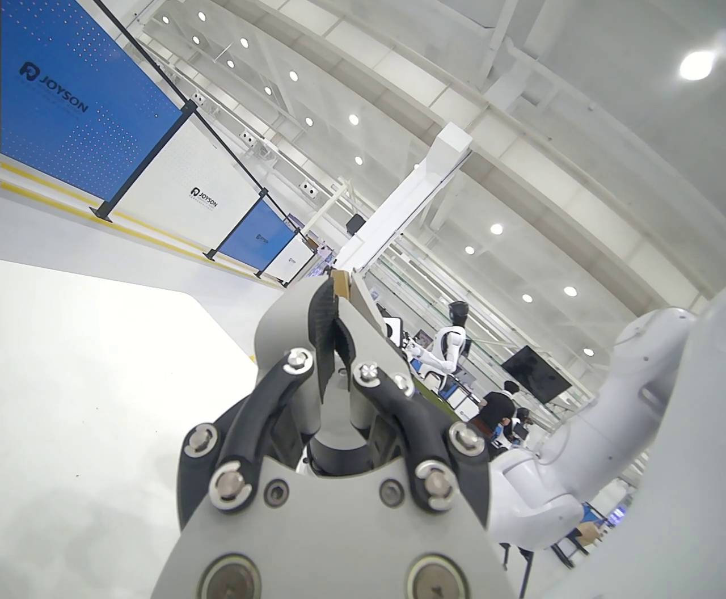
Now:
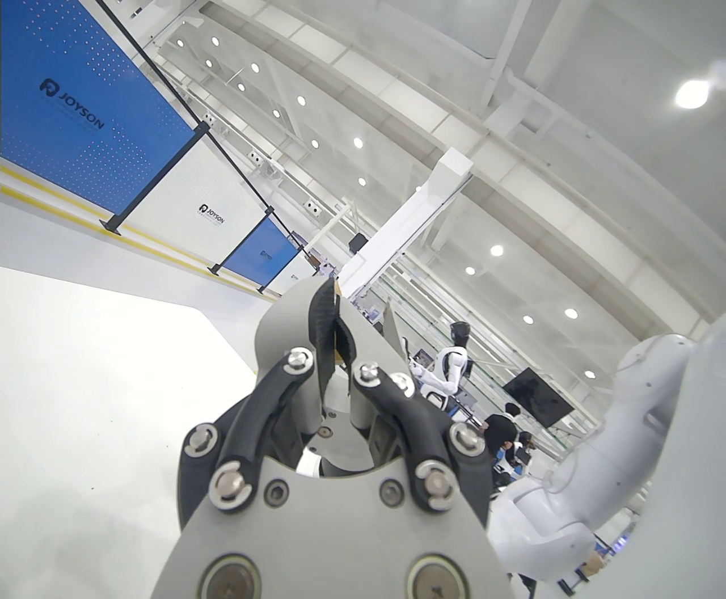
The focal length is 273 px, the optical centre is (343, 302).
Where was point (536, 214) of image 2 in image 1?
[536, 190]
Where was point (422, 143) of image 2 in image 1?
[420, 118]
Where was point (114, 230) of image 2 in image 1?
[105, 217]
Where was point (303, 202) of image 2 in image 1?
[298, 183]
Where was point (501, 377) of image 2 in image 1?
[500, 355]
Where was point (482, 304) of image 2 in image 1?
[482, 283]
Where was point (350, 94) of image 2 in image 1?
[343, 67]
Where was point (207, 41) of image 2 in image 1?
[194, 17]
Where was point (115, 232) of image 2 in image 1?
[107, 219]
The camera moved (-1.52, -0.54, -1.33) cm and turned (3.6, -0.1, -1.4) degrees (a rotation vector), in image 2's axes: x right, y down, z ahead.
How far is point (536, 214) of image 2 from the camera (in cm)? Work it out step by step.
Same point in image 1: (536, 190)
Lens distortion: too large to triangulate
Depth ≈ 536.6 cm
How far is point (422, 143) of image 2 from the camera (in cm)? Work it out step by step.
Same point in image 1: (420, 118)
Lens distortion: small
Corrected for the turn = (420, 118) rotated by (-3.6, 0.1, 1.4) degrees = (422, 144)
Parallax in y = 144 - 143 = 1 px, too small to triangulate
Depth ≈ 601.6 cm
